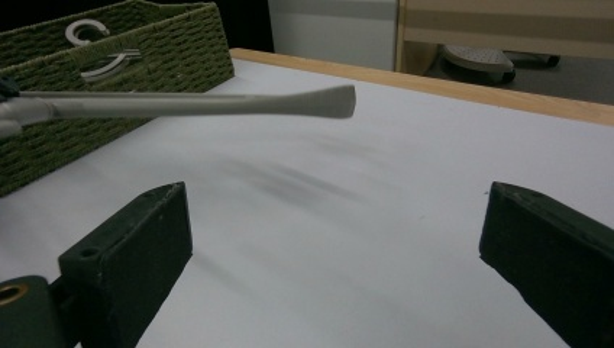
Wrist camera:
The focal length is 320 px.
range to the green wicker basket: 475 millimetres
